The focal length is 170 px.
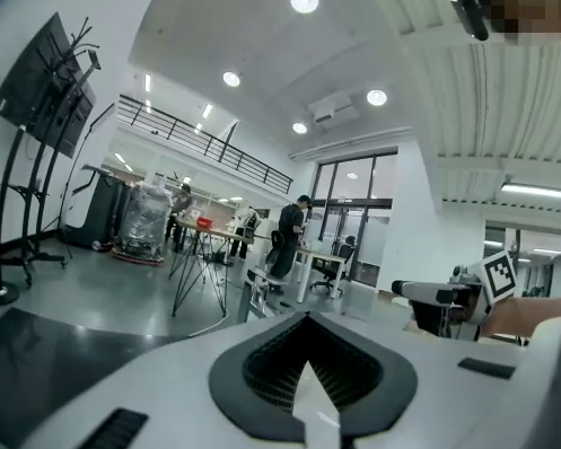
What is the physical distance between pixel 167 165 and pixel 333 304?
6.338 metres

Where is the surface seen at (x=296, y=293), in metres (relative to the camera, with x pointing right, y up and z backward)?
(0.244, -1.153, -2.690)

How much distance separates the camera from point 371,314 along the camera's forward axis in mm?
2260

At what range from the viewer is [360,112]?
479.3 cm

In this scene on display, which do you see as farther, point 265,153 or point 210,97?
point 265,153

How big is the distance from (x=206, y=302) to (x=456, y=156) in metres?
3.814

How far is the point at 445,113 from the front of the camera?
3.955 feet

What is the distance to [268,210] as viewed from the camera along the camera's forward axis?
7971 millimetres

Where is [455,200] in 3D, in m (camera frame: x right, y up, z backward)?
(4.062, 0.640, -2.789)

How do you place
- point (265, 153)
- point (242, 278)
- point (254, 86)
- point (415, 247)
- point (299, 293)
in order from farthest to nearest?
point (265, 153) → point (254, 86) → point (415, 247) → point (242, 278) → point (299, 293)

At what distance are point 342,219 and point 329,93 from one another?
424.6cm

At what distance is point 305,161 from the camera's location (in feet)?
24.637

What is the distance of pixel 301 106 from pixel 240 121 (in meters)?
2.317

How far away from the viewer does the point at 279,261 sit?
7.885 ft

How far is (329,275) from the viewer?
312.6 centimetres

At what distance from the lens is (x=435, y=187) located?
2.367m

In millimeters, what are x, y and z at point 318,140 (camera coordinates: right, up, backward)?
(1525, 3538, -6635)

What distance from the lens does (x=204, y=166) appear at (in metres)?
5.421

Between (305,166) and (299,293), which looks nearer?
(299,293)

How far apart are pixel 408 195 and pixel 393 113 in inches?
113.48

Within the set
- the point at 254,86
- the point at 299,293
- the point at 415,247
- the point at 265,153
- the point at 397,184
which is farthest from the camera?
the point at 265,153

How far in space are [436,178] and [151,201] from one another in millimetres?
4303

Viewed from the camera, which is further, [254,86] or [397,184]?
[254,86]
